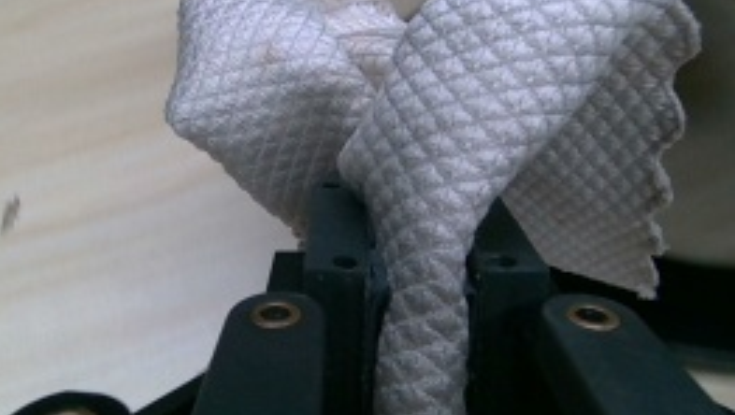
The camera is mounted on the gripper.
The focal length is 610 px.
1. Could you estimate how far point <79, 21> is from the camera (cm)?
28.9
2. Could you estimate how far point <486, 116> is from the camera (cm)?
8.3
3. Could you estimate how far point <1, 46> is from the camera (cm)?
27.7
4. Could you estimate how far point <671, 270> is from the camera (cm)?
23.5
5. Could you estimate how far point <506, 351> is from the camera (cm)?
8.0
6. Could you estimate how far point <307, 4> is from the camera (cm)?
12.3
